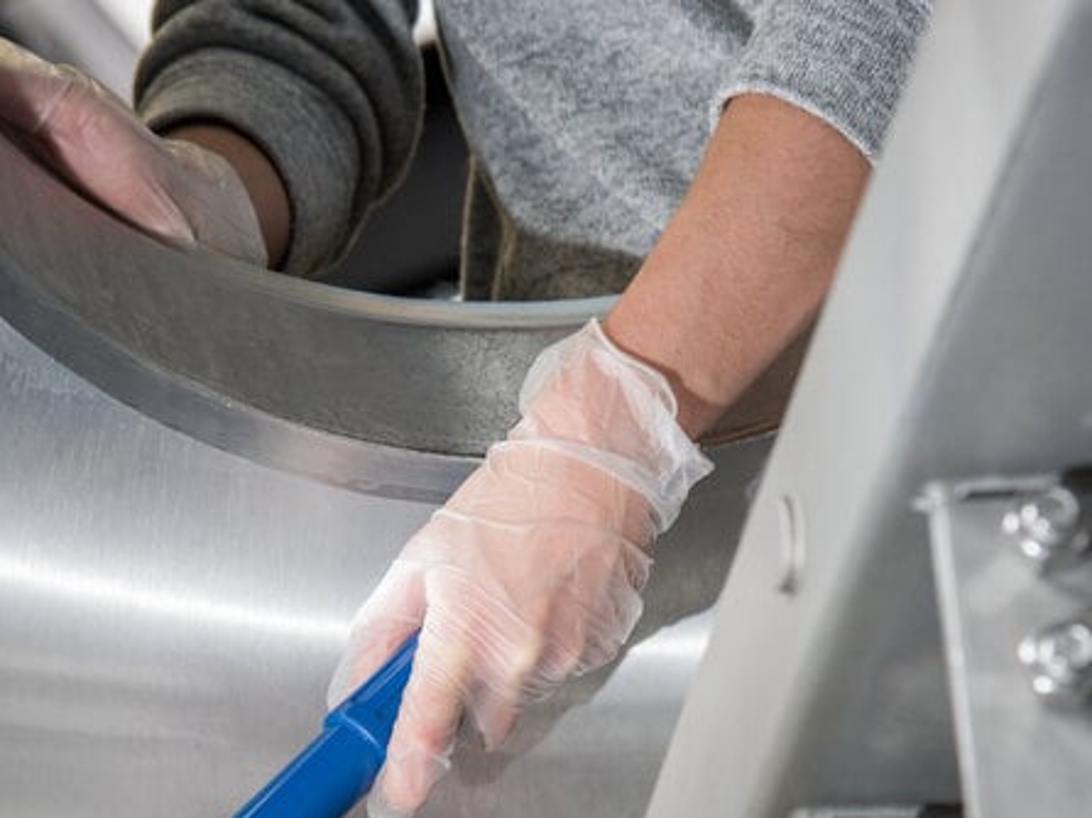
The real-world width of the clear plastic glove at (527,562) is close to 8.5 centimetres.
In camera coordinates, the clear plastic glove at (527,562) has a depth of 112.3 centimetres.
